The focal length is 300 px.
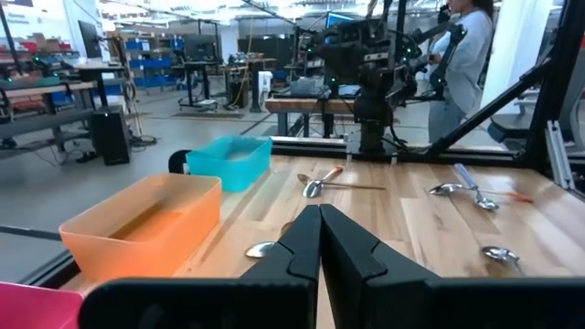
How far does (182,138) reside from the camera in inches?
159.44

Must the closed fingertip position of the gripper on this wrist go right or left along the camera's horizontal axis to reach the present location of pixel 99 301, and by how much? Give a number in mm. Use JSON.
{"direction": "left", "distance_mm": 33}

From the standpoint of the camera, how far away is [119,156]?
3300mm

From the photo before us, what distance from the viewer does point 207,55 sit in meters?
4.865

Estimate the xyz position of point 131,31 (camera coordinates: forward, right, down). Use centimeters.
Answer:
(462.1, -257.2, -214.1)

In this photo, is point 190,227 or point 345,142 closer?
point 190,227

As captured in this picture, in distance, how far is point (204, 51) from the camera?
484.3 centimetres

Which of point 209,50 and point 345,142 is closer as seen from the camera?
point 345,142

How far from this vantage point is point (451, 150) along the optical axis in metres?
0.716

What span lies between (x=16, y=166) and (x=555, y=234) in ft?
14.361

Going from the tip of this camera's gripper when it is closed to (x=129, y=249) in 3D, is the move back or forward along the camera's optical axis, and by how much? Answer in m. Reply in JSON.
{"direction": "forward", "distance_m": 0.207}

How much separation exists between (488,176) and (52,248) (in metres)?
2.362

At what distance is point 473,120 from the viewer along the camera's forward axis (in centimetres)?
66.2

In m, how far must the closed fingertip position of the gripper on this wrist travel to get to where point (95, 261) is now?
0.343

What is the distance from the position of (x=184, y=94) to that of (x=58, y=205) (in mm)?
3708

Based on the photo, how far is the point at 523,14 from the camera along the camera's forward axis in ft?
12.305

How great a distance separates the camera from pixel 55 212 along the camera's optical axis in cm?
228.5

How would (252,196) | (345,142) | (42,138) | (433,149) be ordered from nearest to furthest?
(252,196) < (433,149) < (345,142) < (42,138)

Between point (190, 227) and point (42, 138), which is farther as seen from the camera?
point (42, 138)

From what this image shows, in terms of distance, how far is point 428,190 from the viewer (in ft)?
1.877

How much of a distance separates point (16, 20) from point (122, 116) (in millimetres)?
2119

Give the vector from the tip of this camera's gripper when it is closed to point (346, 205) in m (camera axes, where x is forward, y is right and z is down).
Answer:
(0.411, 0.082, 0.047)

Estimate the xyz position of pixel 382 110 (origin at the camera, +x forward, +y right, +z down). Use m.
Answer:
(0.678, 0.202, -0.131)

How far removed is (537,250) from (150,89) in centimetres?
612.6

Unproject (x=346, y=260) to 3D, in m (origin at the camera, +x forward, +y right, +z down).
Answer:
(0.070, 0.012, 0.022)

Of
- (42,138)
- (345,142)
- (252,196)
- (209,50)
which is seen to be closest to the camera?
(252,196)

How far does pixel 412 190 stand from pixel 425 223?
12.2 cm
